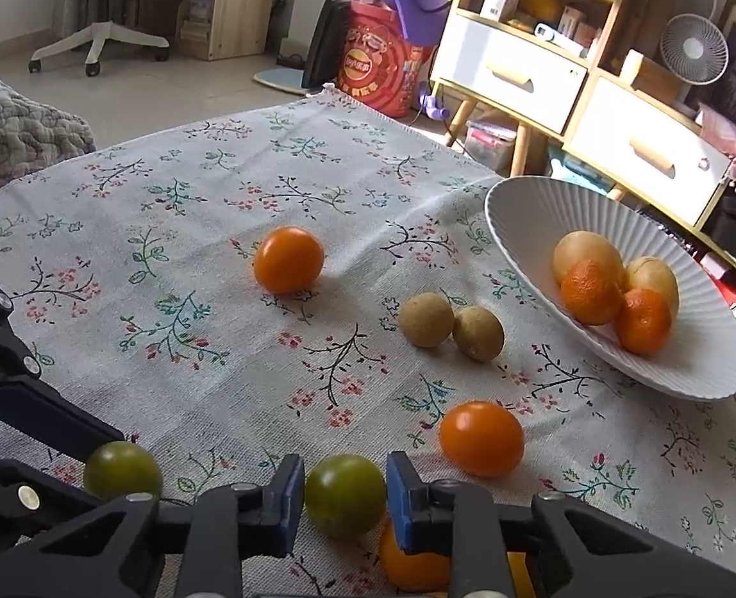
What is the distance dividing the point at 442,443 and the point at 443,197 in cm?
19.8

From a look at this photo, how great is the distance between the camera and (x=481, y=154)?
1.233 m

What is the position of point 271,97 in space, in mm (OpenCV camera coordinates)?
(-285, -624, 1352)

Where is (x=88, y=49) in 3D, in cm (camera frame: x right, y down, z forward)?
(-110.2, -106.0, 150.2)

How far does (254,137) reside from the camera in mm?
357

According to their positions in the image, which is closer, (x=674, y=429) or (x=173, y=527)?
(x=173, y=527)

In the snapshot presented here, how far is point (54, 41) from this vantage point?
1.542 m

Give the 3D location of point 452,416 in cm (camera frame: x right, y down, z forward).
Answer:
(3.4, 4.6, 18.4)

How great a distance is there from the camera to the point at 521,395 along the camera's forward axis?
22.3 cm

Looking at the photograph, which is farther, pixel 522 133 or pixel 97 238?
pixel 522 133

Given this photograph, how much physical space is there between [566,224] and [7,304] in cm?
34.1

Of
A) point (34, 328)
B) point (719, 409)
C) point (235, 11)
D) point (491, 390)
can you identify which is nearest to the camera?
point (34, 328)

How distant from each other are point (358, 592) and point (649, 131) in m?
1.105

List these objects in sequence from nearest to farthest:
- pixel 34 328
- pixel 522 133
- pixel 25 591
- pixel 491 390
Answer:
pixel 25 591
pixel 34 328
pixel 491 390
pixel 522 133

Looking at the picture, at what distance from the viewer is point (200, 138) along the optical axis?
1.114 feet

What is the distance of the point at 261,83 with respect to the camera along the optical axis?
1410mm

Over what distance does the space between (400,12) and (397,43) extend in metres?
0.110

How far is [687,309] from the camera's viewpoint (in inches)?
11.55

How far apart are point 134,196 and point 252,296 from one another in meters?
0.108

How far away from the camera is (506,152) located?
47.14 inches

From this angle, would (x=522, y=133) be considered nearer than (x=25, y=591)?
No

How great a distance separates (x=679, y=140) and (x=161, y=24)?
1.844m

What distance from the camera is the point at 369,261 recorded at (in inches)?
10.40
